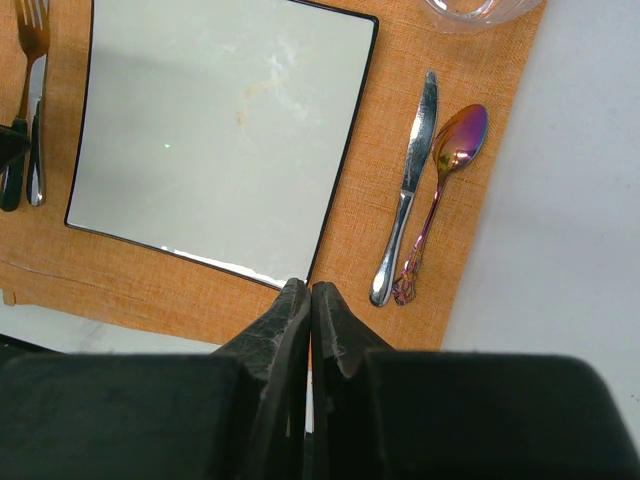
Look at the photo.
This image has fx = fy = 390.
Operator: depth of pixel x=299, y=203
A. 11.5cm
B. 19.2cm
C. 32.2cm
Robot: C
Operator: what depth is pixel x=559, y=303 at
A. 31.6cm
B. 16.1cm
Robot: A
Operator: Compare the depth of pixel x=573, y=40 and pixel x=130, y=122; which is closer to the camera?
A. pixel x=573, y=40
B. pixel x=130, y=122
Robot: A
